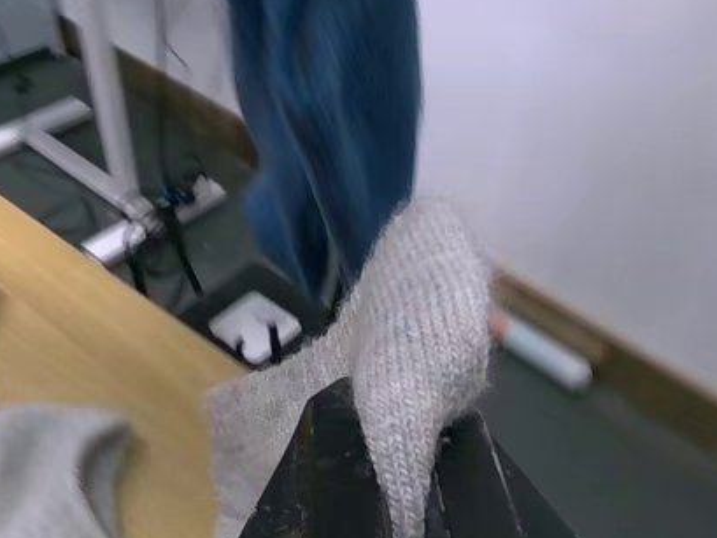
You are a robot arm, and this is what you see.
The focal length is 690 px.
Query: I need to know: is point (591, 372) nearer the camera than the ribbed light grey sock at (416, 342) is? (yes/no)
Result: no
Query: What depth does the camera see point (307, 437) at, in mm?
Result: 71 millimetres
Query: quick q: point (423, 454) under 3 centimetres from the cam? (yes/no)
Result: no
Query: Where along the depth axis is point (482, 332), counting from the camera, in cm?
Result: 7.7 centimetres
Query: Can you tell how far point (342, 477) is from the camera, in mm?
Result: 66 millimetres
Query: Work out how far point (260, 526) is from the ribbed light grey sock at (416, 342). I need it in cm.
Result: 2.5 centimetres
